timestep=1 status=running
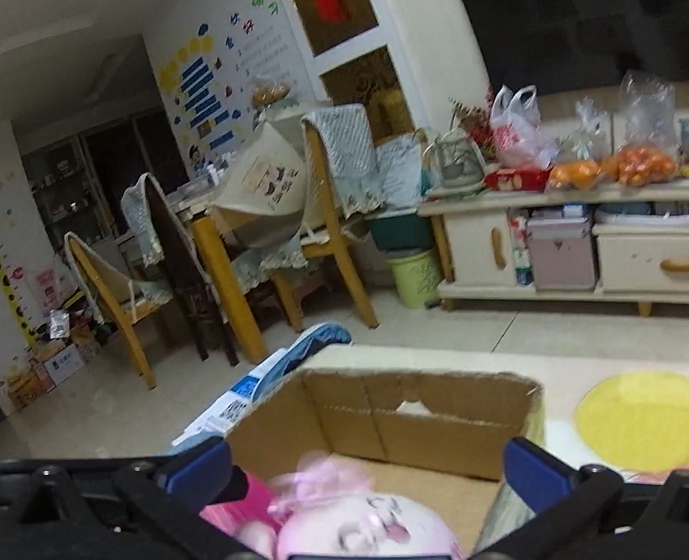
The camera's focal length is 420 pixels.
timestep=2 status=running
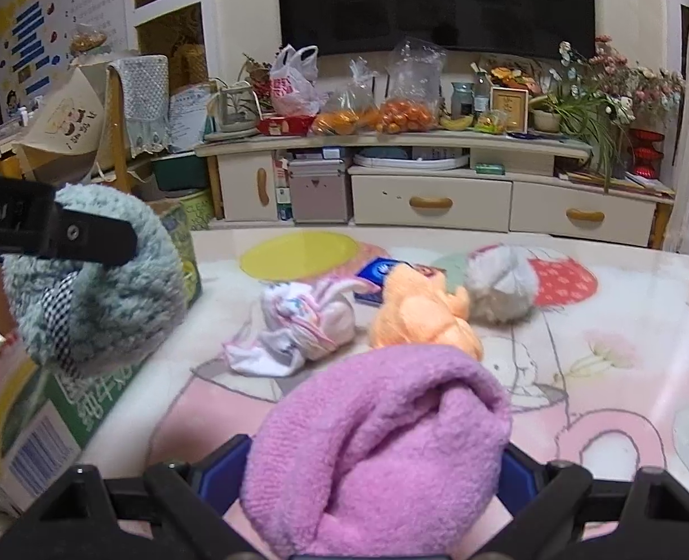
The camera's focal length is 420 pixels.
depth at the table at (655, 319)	0.295 metres
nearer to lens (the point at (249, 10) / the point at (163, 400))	the point at (163, 400)
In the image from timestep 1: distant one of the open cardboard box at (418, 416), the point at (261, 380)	the point at (261, 380)
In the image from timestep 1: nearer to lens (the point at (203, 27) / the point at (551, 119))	the point at (551, 119)
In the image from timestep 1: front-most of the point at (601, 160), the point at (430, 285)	the point at (601, 160)
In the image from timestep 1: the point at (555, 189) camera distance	1.024 metres
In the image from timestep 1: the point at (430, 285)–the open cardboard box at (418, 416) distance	1.241 metres
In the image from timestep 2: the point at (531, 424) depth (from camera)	0.219 metres
